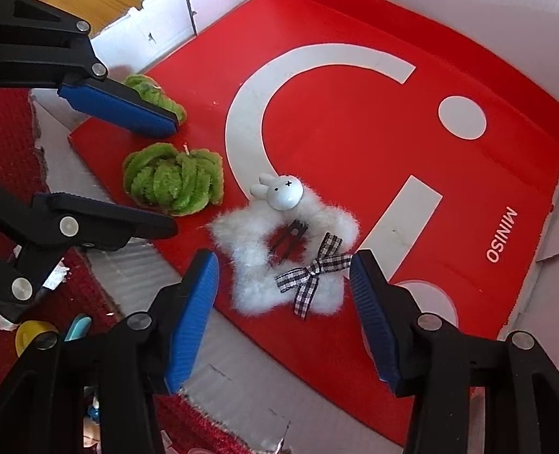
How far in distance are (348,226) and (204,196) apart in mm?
67

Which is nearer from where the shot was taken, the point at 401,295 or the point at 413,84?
the point at 401,295

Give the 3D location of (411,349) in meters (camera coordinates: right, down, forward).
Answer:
(0.033, 0.032, 0.075)

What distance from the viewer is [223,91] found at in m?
0.176

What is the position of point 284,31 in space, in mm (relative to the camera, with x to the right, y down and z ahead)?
(3, -125, 186)

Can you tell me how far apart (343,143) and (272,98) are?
4.8 cm

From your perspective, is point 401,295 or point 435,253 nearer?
point 401,295

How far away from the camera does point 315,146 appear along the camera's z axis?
0.532 ft

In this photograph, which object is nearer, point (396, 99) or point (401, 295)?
point (401, 295)

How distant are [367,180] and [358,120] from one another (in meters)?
0.035

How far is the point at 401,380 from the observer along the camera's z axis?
0.069 metres

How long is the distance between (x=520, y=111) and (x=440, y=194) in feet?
0.291

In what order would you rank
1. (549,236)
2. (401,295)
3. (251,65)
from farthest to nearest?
1. (251,65)
2. (549,236)
3. (401,295)

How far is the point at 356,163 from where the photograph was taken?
0.516 ft

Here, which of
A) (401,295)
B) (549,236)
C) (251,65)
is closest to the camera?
(401,295)

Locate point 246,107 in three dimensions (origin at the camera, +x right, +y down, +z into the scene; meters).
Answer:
(-0.018, -0.065, 0.172)

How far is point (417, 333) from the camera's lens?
77 millimetres

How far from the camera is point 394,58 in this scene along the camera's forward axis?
0.174m

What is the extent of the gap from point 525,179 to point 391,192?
0.273 feet

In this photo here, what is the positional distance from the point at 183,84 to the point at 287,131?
73mm

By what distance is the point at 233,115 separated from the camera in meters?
0.171

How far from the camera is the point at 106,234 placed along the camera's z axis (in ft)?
0.384

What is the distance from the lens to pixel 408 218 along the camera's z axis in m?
0.146
